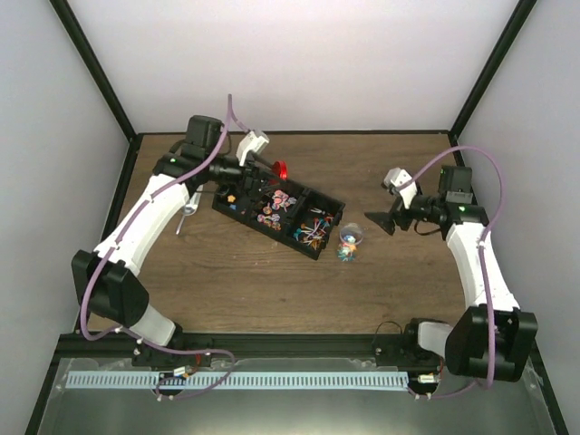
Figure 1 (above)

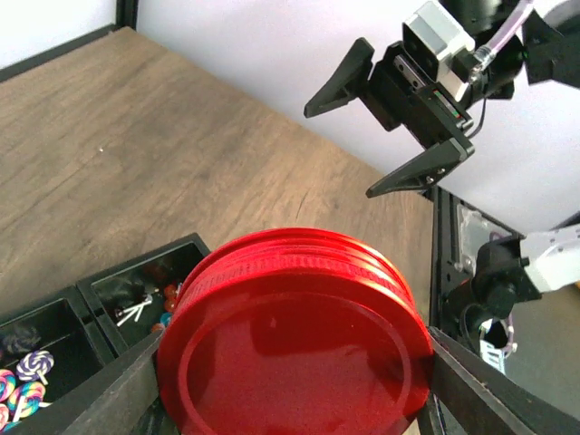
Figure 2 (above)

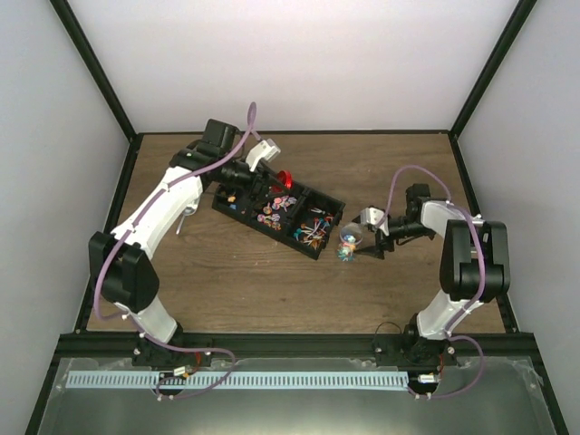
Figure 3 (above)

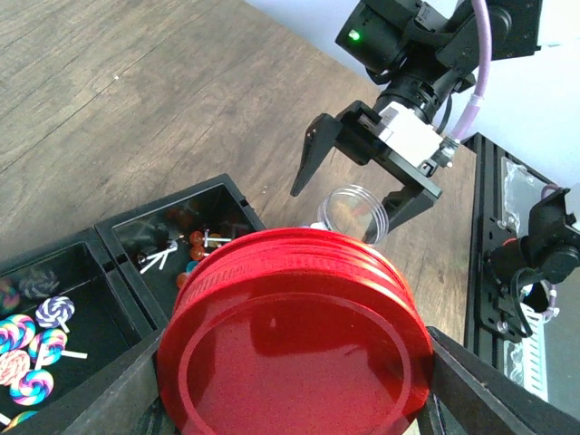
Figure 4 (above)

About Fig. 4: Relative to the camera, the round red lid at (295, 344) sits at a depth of 0.080 m.
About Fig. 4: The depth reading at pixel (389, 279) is 0.080 m.
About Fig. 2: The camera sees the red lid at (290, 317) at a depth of 0.076 m.
